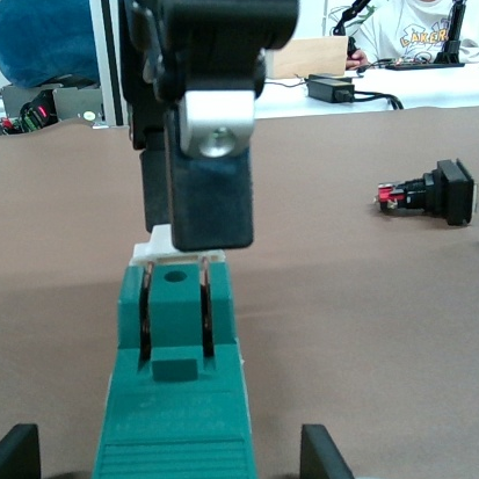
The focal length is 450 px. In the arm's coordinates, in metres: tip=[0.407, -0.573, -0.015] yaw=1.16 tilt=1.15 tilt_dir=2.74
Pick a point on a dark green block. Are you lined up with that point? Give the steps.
Dark green block: pixel (176, 463)
Where the gripper would land if lowered vertically: (169, 452)
Gap right in the picture: about 0.006 m
Gap up in the picture: about -0.033 m
Picture right, in the arm's axes = (cos(yaw), sin(yaw)) = (cos(1.16), sin(1.16)) = (0.399, 0.917)
Picture up, in the arm's axes = (-sin(yaw), cos(yaw)) = (-0.917, 0.399)
Move = gap right * picture right + gap up * picture up = 0.006 * (0.399, 0.917) + (-0.033) * (-0.917, 0.399) = (0.033, -0.008) m
Goal = tip + move = (0.407, -0.573) + (0.033, -0.008) = (0.440, -0.581) m
Distance to move = sqrt(0.033^2 + (-0.008)^2) = 0.034 m
Lined up (within 0.02 m)? 0.034 >= 0.02, so no
